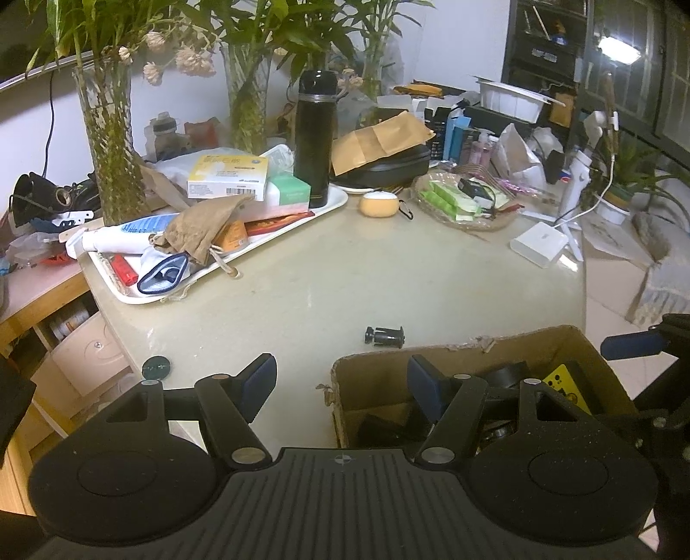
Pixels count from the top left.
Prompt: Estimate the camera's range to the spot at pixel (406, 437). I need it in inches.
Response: The image puts the spot at pixel (406, 437) at a depth of 8.4in.

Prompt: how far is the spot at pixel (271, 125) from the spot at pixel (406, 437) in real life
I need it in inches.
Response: The distance from the spot at pixel (406, 437) to the spot at pixel (271, 125) is 42.4in.

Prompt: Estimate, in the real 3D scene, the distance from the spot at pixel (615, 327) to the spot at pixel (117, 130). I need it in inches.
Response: The real-world distance between the spot at pixel (615, 327) and the spot at pixel (117, 130) is approximately 68.5in.

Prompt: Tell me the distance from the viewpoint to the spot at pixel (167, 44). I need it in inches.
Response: The distance between the lens and the spot at pixel (167, 44) is 8.1in.

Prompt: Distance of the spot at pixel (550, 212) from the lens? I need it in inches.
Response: The distance between the lens and the spot at pixel (550, 212) is 24.6in.

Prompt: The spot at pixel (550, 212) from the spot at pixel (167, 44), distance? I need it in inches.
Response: The straight-line distance between the spot at pixel (550, 212) and the spot at pixel (167, 44) is 30.8in.

